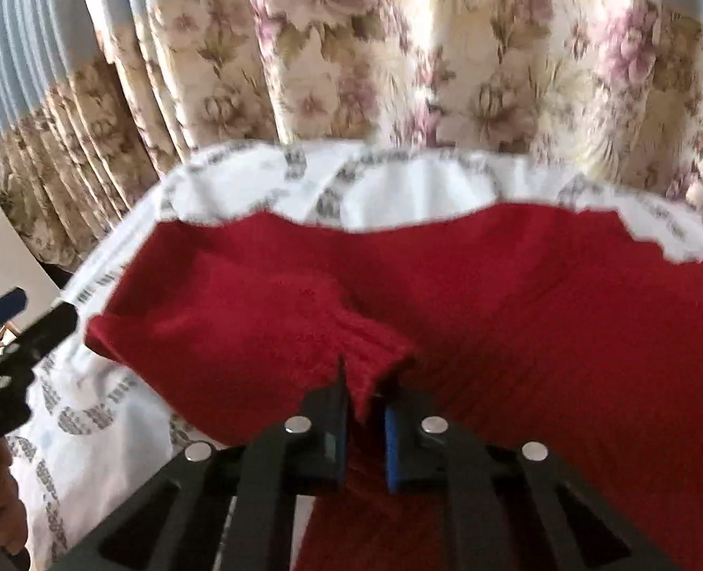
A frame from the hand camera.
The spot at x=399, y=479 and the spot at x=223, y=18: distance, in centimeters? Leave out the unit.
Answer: 64.2
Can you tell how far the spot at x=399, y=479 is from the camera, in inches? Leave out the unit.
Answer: 2.6
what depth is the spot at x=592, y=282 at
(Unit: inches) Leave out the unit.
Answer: 5.8
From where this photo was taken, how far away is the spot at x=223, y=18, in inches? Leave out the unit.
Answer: 15.3
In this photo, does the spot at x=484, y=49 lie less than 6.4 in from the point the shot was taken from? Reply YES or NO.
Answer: NO.
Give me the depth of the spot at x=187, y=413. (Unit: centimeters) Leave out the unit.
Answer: 12.9
